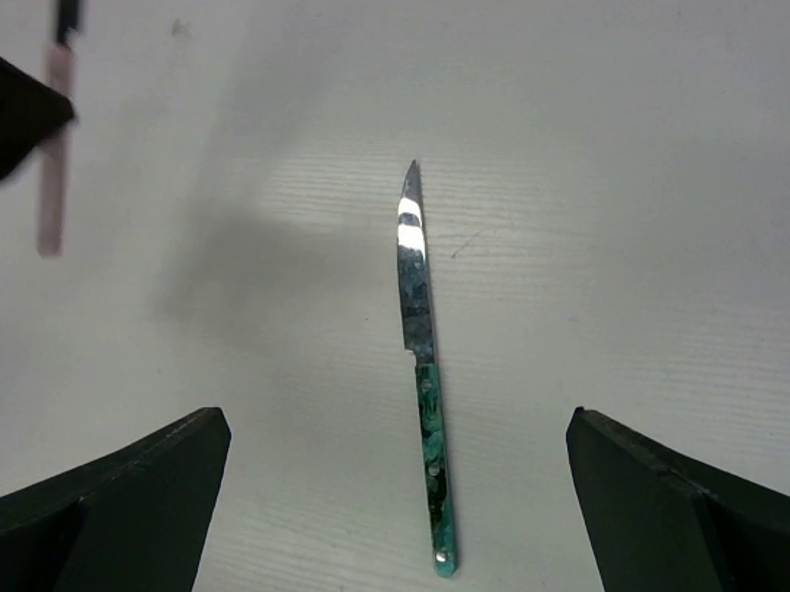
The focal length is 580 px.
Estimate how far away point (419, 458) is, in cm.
32.1
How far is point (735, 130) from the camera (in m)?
0.28
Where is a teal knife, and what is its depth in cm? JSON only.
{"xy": [427, 378], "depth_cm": 31.7}
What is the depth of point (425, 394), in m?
0.32
